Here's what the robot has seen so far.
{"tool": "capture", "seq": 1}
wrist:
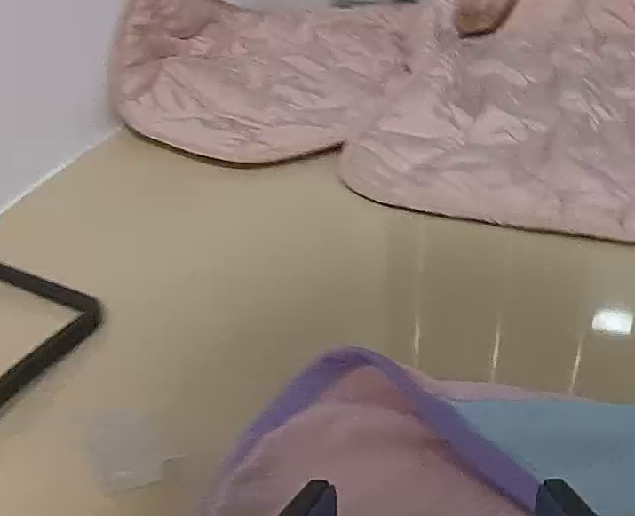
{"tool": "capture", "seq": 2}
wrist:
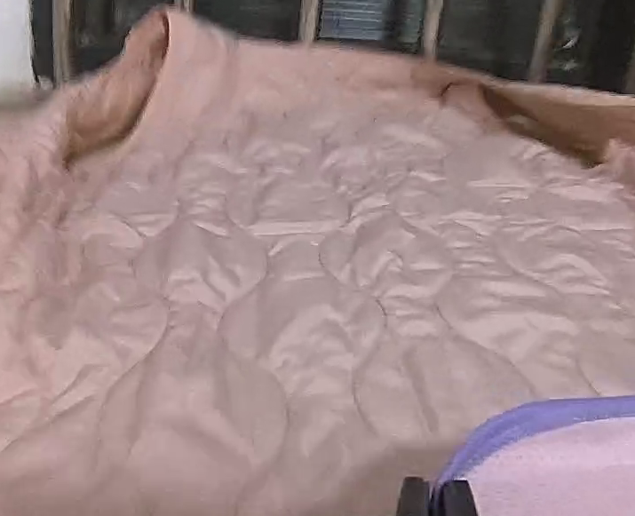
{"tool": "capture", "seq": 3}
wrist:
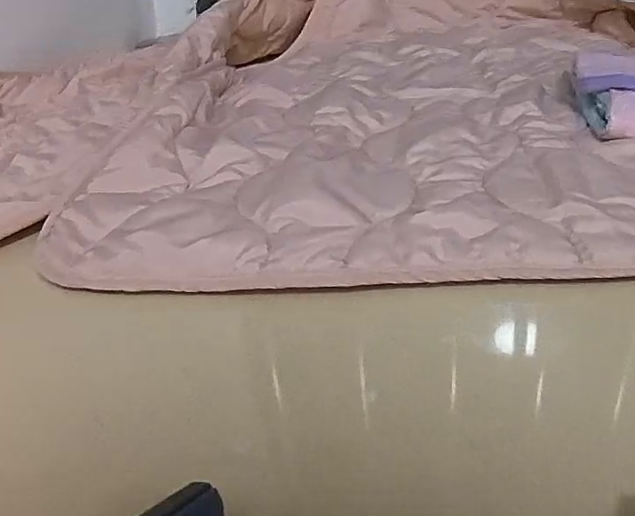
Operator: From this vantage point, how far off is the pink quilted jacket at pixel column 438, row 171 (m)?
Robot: 0.316 m.
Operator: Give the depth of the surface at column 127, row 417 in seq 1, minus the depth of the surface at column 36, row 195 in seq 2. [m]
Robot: -0.181 m.
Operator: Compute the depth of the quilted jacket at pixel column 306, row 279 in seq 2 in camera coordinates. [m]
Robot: 0.380 m.
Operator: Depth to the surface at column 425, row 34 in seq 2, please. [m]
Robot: 0.689 m.
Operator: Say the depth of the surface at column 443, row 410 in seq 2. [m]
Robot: 0.290 m.
